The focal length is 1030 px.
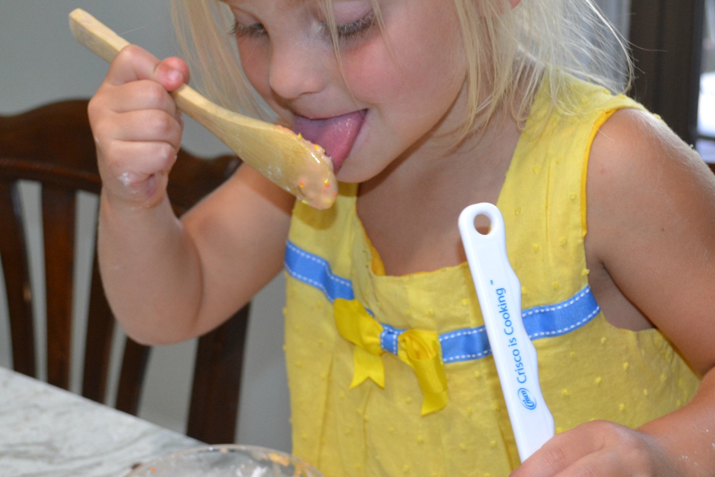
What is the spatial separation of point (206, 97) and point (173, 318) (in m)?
0.21

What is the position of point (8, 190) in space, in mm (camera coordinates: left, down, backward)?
(410, -56, -1198)

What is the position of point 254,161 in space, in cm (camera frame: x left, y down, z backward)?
(8, -6, -77)

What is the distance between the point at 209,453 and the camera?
2.44 ft

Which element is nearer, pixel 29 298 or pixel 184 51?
pixel 184 51

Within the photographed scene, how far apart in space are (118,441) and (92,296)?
30 centimetres

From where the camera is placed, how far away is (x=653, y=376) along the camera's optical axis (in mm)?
839

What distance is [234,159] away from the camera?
1.00 m

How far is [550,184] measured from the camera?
79 centimetres

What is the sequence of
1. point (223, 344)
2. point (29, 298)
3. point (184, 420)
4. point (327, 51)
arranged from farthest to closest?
point (184, 420), point (29, 298), point (223, 344), point (327, 51)

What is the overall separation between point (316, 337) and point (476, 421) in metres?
0.18

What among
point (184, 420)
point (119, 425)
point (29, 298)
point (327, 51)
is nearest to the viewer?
point (327, 51)

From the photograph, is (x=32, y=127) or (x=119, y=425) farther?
(x=32, y=127)

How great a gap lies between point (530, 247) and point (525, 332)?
250 millimetres

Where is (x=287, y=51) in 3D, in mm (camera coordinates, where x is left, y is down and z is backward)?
(47, -125, -693)

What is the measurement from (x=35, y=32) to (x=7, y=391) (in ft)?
4.27

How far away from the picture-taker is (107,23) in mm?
1869

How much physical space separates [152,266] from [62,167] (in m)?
0.29

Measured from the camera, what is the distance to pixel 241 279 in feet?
3.29

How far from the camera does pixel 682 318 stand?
758mm

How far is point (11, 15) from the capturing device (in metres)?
2.08

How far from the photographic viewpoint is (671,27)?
4.71 feet

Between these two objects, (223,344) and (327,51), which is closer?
(327,51)
